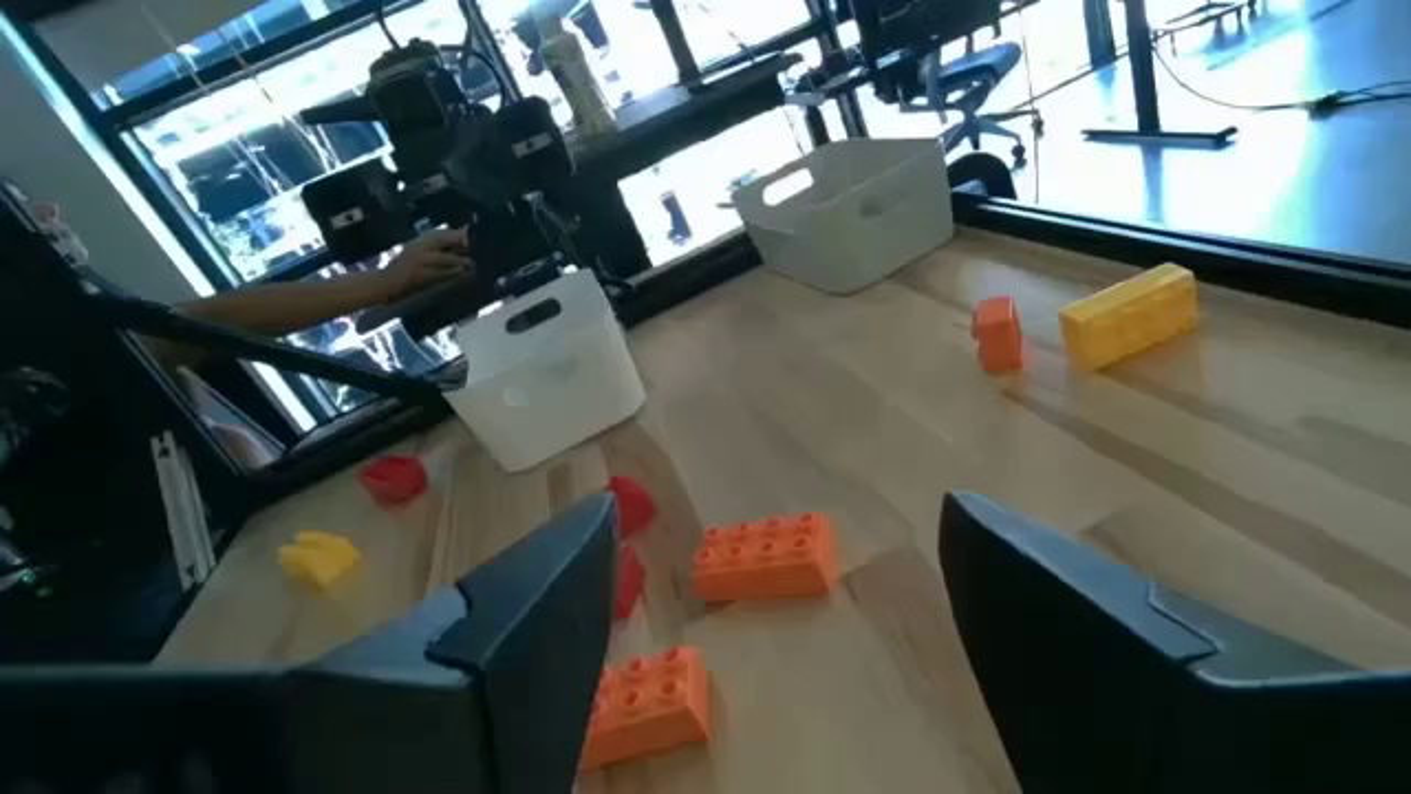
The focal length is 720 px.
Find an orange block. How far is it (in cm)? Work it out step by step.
Location: (649, 717)
Edge pixels: (629, 662), (652, 754)
Apparent size = √((652 − 629)² + (754 − 662)²) = 95 px
Actual size ≈ 3.6 cm
Depth = focal length × actual size / apparent size = 720 × 3.6 / 95 = 27.3 cm
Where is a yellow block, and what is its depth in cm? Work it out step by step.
Location: (1138, 312)
Edge pixels: (1067, 344), (1194, 288)
Apparent size = √((1194 − 1067)² + (344 − 288)²) = 139 px
Actual size ≈ 6.8 cm
Depth = focal length × actual size / apparent size = 720 × 6.8 / 139 = 35.2 cm
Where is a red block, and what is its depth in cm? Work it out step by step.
Location: (393, 475)
Edge pixels: (369, 491), (420, 466)
Apparent size = √((420 − 369)² + (491 − 466)²) = 57 px
Actual size ≈ 4.5 cm
Depth = focal length × actual size / apparent size = 720 × 4.5 / 57 = 56.8 cm
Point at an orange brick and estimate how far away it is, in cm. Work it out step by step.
Location: (997, 334)
Edge pixels: (988, 298), (1006, 369)
Apparent size = √((1006 − 988)² + (369 − 298)²) = 73 px
Actual size ≈ 4.3 cm
Depth = focal length × actual size / apparent size = 720 × 4.3 / 73 = 42.4 cm
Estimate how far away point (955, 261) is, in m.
0.57
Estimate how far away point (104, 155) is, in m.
2.76
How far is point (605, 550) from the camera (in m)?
0.09
